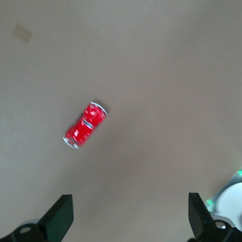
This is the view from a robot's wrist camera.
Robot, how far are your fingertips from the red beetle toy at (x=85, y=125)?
11 inches.
